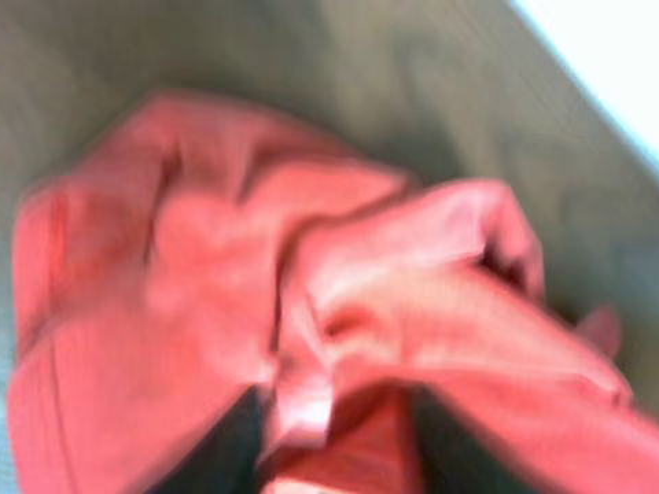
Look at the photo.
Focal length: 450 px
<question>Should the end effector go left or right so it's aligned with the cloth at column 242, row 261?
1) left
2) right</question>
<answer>1</answer>
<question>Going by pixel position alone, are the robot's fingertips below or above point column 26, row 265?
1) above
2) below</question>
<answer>2</answer>
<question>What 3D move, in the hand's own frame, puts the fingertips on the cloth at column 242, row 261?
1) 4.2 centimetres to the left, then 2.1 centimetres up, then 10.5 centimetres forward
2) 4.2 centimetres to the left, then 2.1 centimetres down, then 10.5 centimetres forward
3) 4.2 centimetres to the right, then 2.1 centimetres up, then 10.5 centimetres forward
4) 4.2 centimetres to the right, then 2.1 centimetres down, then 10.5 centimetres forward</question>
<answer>2</answer>
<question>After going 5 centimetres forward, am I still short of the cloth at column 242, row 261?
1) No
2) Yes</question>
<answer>2</answer>
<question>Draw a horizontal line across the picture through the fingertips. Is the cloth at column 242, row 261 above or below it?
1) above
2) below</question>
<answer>1</answer>
